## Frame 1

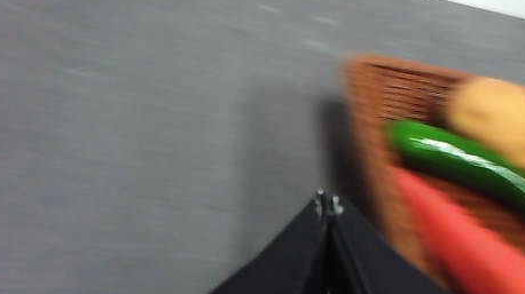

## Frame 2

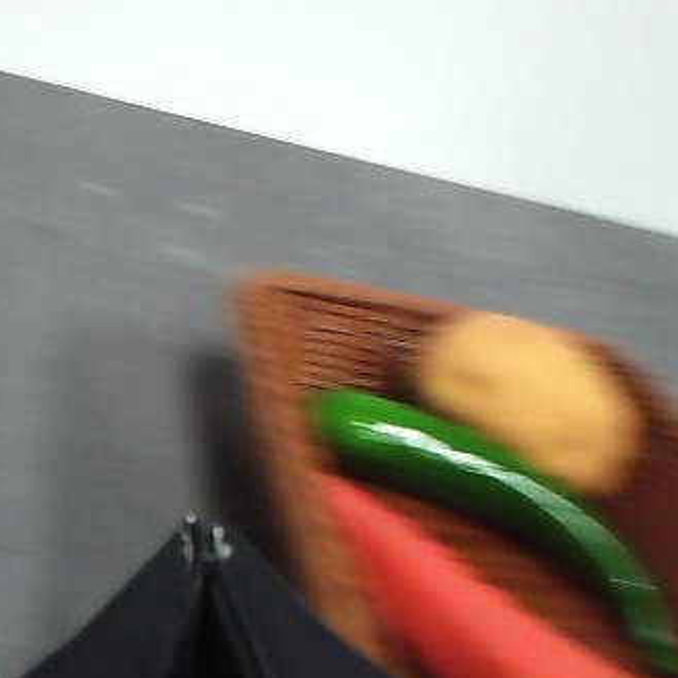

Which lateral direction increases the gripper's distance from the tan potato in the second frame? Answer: left
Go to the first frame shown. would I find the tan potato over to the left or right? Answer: right
